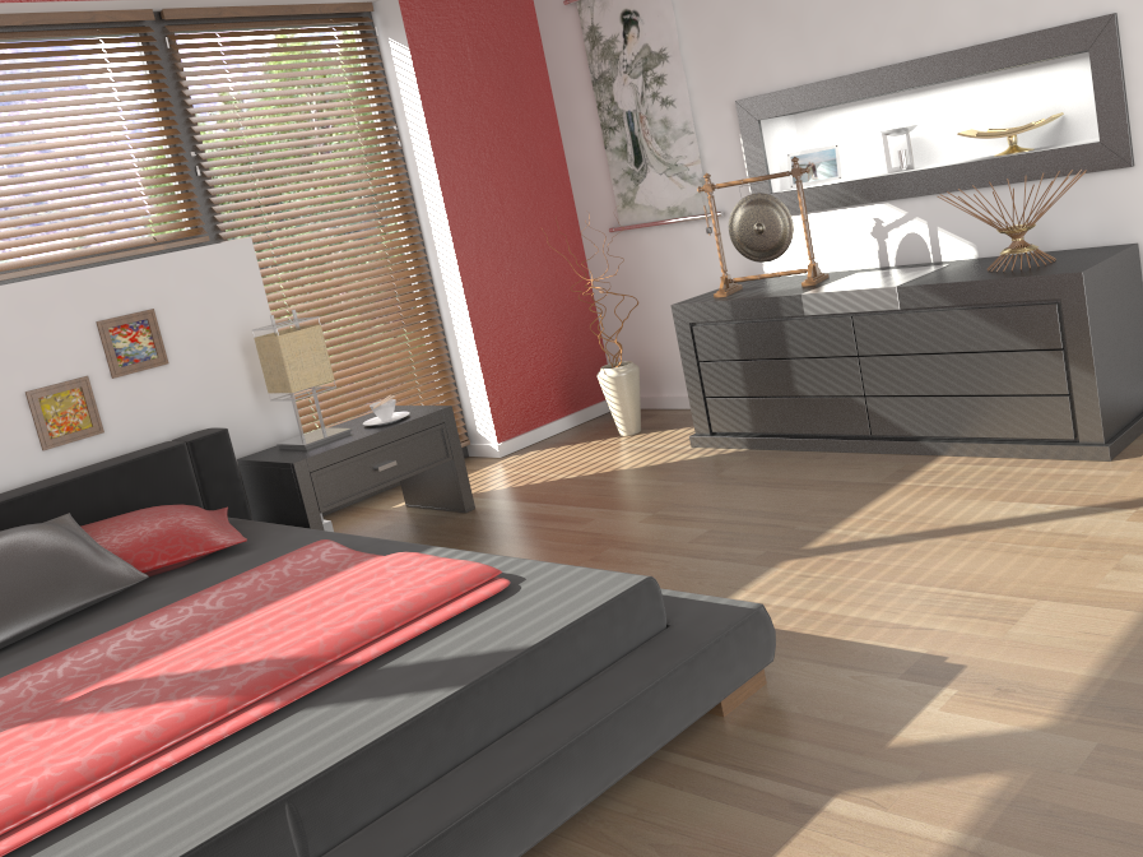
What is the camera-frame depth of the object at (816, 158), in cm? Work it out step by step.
Edges: (793, 155), (836, 149)
Physical size parallel to the image plane ≈ 18.7 cm
Apparent size = √((836 - 793)² + (155 - 149)²) = 43 px
Focal length ≈ 1130 px
Distance = focal length × physical size / apparent size = 1130 × 18.7 / 43 = 491.4 cm
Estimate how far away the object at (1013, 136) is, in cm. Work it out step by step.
Edges: (958, 135), (1062, 115)
Physical size parallel to the image plane ≈ 39.7 cm
Apparent size = √((1062 - 958)² + (135 - 115)²) = 106 px
Distance = focal length × physical size / apparent size = 1130 × 39.7 / 106 = 423.2 cm
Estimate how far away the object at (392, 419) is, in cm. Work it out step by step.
Edges: (363, 424), (410, 413)
Physical size parallel to the image plane ≈ 18.5 cm
Apparent size = √((410 - 363)² + (424 - 413)²) = 48 px
Distance = focal length × physical size / apparent size = 1130 × 18.5 / 48 = 435.5 cm
